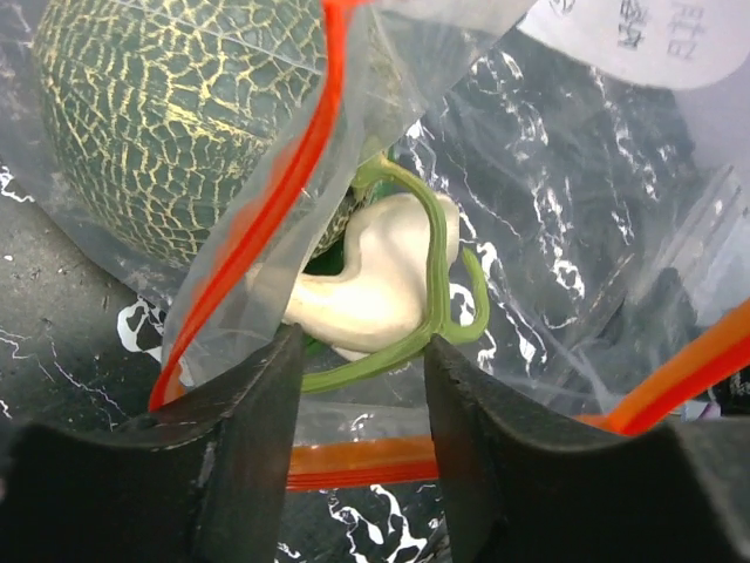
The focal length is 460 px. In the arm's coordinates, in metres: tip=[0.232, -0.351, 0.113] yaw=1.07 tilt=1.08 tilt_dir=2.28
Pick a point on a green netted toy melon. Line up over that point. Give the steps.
Green netted toy melon: at (168, 94)
Going straight down, the gripper lands at: (342, 342)
Gap right in the picture ≈ -0.061 m
Gap up in the picture ≈ 0.069 m
Picture right, in the arm's axes = (cos(yaw), sin(yaw)) = (cos(1.07), sin(1.07)) = (0.480, 0.877)
Picture up, in the arm's axes = (-sin(yaw), cos(yaw)) = (-0.877, 0.480)
Move = gap right · picture right + gap up · picture up = -0.061 · (0.480, 0.877) + 0.069 · (-0.877, 0.480) = (-0.090, -0.020) m
Goal = tip + move = (0.232, -0.351) + (-0.090, -0.020) = (0.142, -0.371) m
Distance to move = √((-0.090)² + (-0.020)²) = 0.092 m
Already lined up (within 0.02 m)? 0.092 ≥ 0.02, so no
